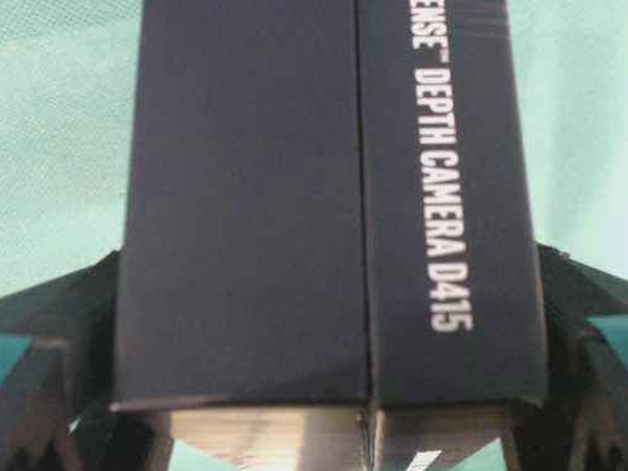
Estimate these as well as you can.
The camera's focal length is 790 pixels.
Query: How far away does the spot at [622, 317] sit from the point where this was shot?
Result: 10.2cm
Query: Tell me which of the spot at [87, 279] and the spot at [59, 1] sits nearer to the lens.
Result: The spot at [87, 279]
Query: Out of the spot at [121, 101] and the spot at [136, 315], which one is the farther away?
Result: The spot at [121, 101]
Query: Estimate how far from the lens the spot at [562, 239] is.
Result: 29.6cm
